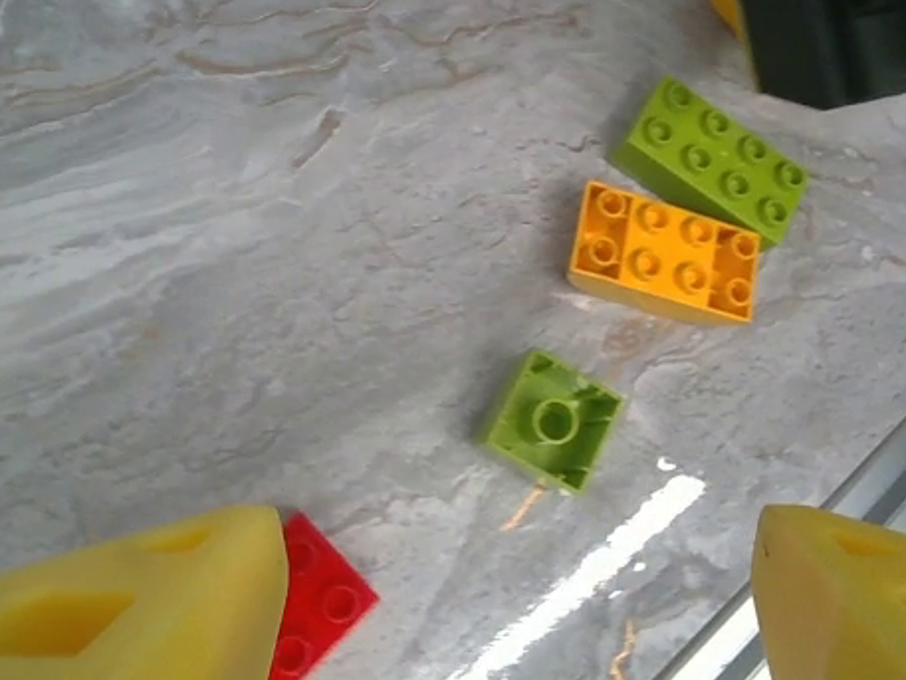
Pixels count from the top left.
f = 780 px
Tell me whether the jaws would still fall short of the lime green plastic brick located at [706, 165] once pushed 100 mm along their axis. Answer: Yes
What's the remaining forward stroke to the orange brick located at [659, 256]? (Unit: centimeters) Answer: About 15 cm.
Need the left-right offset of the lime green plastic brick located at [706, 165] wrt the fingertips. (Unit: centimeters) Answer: Estimate: 6 cm to the right.
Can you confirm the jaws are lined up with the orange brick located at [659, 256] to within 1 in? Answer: No
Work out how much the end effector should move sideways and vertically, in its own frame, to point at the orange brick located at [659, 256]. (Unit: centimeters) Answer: It's 4 cm to the right and 3 cm down.
